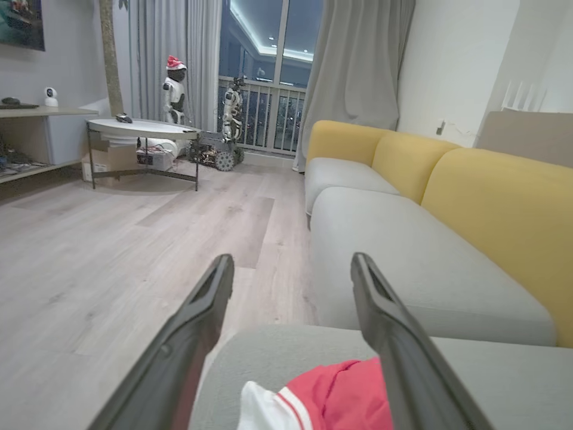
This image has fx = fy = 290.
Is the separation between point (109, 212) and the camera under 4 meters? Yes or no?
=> Yes
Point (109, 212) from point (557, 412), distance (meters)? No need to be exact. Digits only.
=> 2.03
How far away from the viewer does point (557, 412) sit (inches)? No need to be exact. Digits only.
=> 16
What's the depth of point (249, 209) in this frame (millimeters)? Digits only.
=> 2139
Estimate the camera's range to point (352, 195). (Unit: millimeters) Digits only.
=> 1479
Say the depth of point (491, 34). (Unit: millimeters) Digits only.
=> 1748
